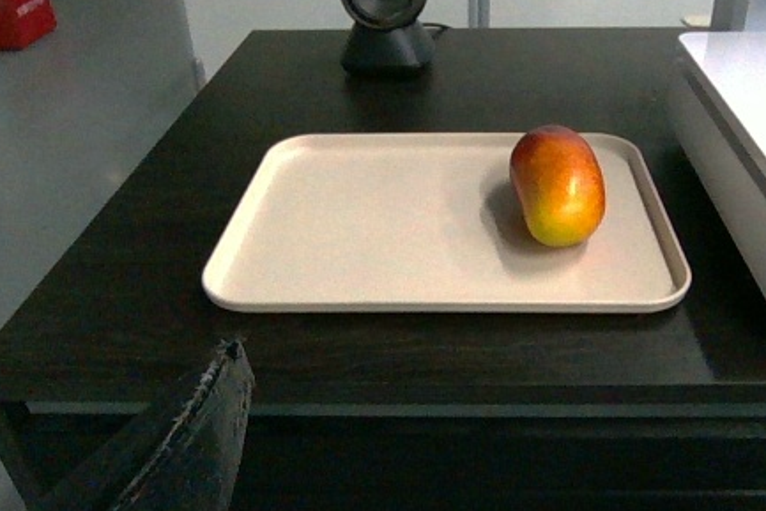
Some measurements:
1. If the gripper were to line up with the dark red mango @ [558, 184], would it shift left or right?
With the gripper as reference, the dark red mango @ [558, 184] sits to the right.
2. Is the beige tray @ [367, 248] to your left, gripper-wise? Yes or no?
Yes
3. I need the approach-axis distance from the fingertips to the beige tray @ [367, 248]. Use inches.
The approach-axis offset between the TCP and the beige tray @ [367, 248] is 12.6 inches.
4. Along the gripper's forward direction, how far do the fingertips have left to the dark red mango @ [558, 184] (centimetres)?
The forward distance from the fingertips along the gripper's pointing direction to the dark red mango @ [558, 184] is 32.0 centimetres.
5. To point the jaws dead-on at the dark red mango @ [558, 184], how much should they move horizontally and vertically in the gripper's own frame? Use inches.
In the gripper's frame, pointing the fingers straight at the dark red mango @ [558, 184] calls for a shift of 2.0 inches right and 6.3 inches down.
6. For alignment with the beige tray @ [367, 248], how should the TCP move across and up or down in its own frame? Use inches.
The sideways and vertical offset from the gripper's axis to the beige tray @ [367, 248] is 3.0 inches left and 8.2 inches down.
